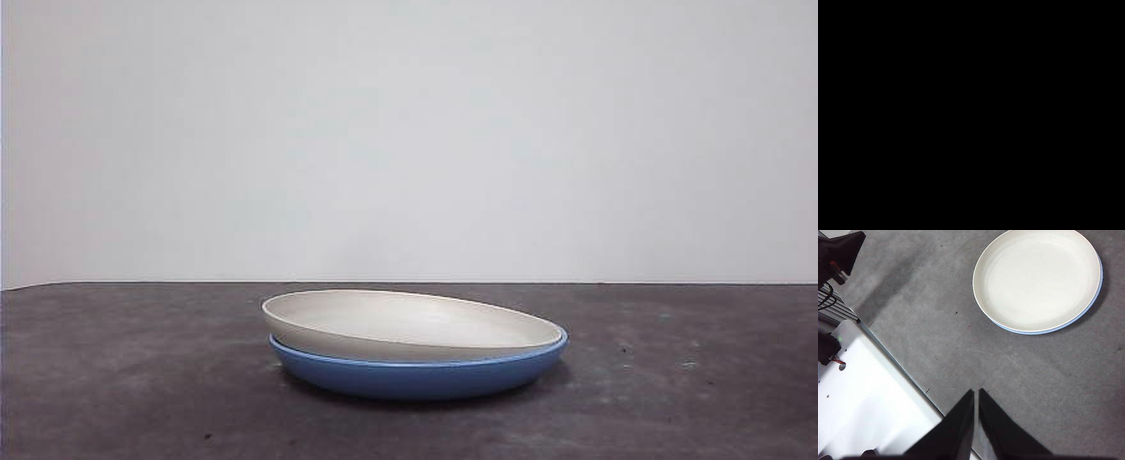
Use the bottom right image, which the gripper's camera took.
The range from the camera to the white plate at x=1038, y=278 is 0.38 m.
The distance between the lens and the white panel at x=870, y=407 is 0.42 m.
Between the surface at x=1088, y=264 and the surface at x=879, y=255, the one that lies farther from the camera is the surface at x=879, y=255.
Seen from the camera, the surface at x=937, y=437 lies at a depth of 0.08 m.
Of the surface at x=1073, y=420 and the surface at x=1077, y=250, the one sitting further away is the surface at x=1077, y=250.
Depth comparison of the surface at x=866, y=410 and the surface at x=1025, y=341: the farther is the surface at x=866, y=410.
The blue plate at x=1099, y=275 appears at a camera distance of 0.32 m.
